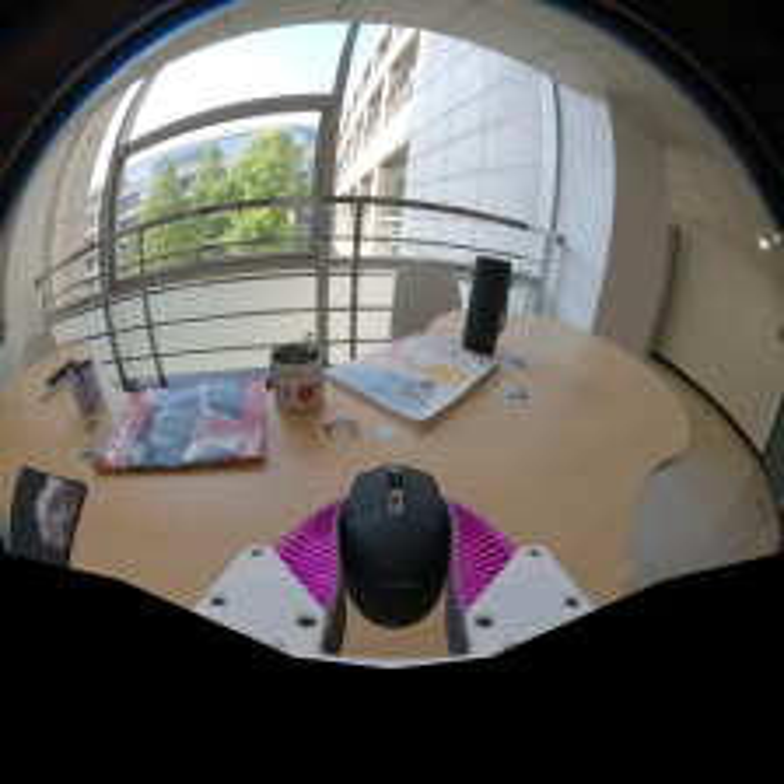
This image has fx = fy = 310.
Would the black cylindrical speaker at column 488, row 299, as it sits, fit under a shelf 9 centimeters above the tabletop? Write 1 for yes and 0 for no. 0
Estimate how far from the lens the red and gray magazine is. 37.6 centimeters
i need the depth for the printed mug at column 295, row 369 37.4 centimeters
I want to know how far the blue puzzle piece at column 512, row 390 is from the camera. 53.1 centimeters
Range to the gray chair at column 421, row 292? 133.4 centimeters
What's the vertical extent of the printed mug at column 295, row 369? 8.1 centimeters
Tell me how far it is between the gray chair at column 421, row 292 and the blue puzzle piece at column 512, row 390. 92.2 centimeters
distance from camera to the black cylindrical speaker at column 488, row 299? 60.5 centimeters
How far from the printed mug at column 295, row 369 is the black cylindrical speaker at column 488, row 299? 43.1 centimeters
